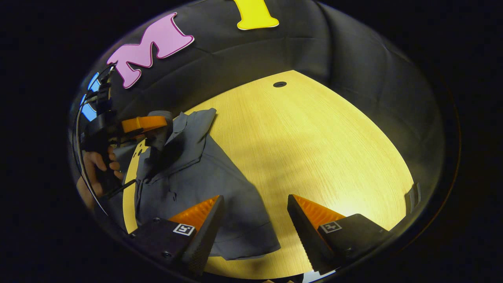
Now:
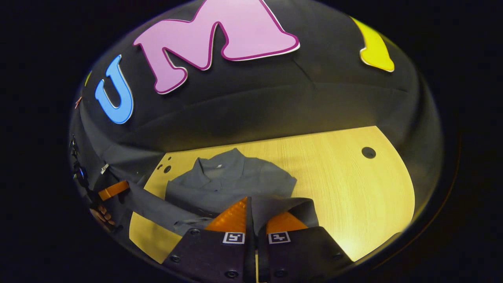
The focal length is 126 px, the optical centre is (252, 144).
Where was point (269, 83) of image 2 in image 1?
[185, 63]
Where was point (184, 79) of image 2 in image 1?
[140, 75]
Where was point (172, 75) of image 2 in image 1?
[132, 75]
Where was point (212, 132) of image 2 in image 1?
[164, 106]
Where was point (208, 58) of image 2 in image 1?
[150, 61]
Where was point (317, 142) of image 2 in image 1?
[237, 91]
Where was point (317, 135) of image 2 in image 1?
[238, 87]
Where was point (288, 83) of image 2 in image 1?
[196, 58]
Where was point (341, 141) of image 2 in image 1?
[257, 85]
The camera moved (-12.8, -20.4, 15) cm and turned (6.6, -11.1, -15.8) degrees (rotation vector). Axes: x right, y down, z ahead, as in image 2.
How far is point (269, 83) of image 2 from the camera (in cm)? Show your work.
Same point in image 1: (185, 63)
Lens distortion: too large to triangulate
Estimated depth ≈ 27.2 cm
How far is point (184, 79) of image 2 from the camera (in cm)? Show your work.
Same point in image 1: (140, 75)
Lens distortion: too large to triangulate
Estimated depth ≈ 24.2 cm
